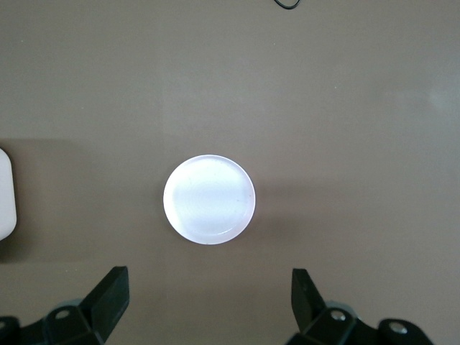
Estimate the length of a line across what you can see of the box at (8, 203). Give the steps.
Actual size ≈ 15.9 cm
Opposite edges: (8, 156), (8, 236)
Size in pixels = 236 - 156 = 80 px
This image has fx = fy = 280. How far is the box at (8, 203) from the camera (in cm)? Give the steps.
Distance from the camera = focal length * actual size / size in pixels = 280 * 15.9 / 80 = 55.6 cm
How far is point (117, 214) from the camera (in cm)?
57.8
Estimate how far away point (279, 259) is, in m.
0.599
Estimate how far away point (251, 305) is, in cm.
60.9
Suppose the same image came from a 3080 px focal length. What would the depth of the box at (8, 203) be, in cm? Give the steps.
Distance from the camera = focal length * actual size / size in pixels = 3080 * 15.9 / 80 = 612.1 cm
